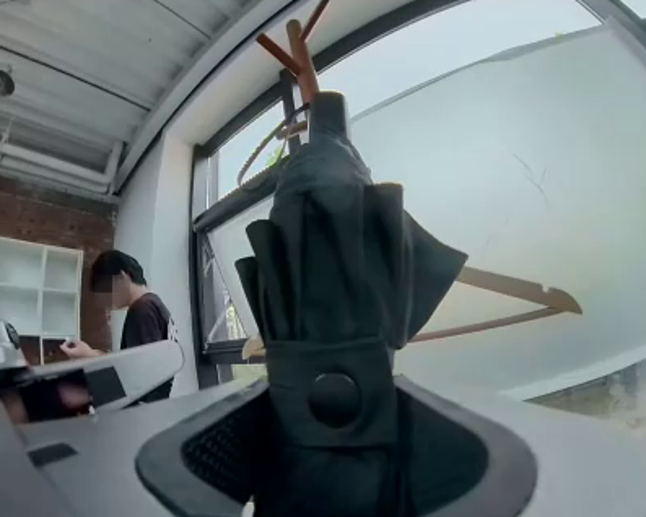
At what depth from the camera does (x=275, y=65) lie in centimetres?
122.2

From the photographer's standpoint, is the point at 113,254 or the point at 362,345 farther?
the point at 113,254

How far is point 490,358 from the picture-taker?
2.176ft

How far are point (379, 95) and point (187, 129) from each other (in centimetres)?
137.3

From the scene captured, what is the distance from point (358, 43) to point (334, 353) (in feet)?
5.164

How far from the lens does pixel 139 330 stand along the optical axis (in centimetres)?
78.6

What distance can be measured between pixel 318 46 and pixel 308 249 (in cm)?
158.8

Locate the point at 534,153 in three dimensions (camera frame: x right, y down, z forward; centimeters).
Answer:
(70.3, -35.3, 62.6)

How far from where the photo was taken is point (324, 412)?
0.077m

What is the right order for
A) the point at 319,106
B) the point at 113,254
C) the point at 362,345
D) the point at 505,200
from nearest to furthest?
the point at 362,345 < the point at 319,106 < the point at 505,200 < the point at 113,254

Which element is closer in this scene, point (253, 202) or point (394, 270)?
point (394, 270)

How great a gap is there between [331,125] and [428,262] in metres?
0.084

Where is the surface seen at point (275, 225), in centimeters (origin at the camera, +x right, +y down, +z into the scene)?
(-1.8, -1.3, 9.3)

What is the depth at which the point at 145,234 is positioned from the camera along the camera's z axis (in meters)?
1.387

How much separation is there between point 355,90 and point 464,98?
549 mm

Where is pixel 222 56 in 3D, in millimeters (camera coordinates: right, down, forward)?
(-613, -1213, 1174)

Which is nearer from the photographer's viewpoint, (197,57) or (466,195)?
(466,195)

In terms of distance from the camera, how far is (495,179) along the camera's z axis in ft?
2.297

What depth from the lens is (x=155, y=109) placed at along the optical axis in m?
1.488

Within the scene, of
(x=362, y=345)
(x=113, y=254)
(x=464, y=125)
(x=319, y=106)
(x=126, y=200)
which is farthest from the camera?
(x=126, y=200)

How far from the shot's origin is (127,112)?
1532 millimetres

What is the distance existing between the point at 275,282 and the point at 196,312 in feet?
5.023

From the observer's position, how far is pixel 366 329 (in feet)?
0.272
